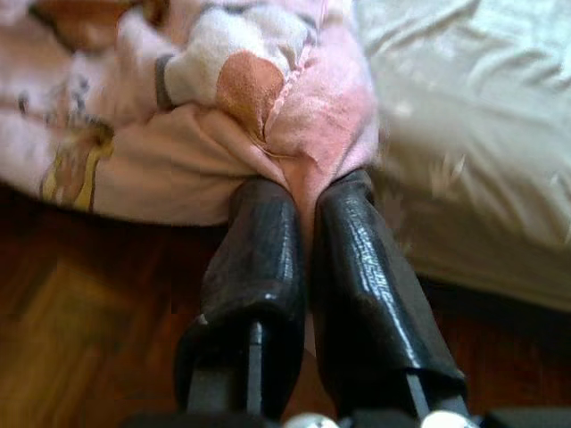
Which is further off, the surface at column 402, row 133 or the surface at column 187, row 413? The surface at column 402, row 133
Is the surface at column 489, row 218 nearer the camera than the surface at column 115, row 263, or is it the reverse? The surface at column 489, row 218
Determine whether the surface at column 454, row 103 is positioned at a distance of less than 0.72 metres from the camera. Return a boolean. True
